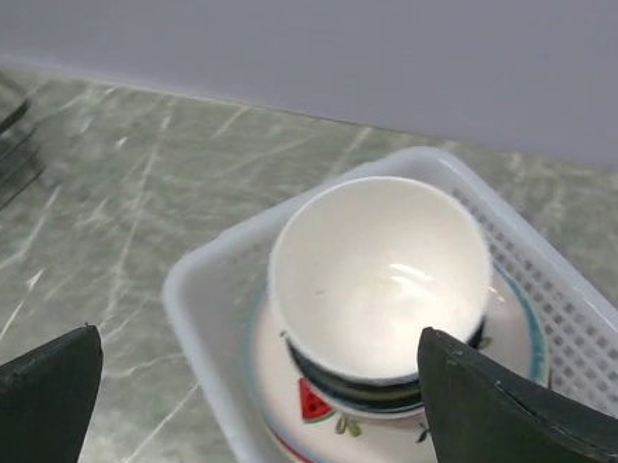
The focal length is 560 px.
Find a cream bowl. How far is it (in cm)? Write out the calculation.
Position in the image: (381, 260)
Edge pixels: (292, 342), (467, 210)
Size in the image = sqrt((467 - 292)^2 + (342 - 210)^2) = 219 px
True size ≈ 11.7 cm
Distance from the camera = focal length * true size / size in the image = 560 * 11.7 / 219 = 29.9 cm
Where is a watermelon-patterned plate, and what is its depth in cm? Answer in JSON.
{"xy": [387, 452], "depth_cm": 36.9}
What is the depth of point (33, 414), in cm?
10.9
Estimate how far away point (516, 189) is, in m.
0.563
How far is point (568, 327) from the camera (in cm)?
39.8
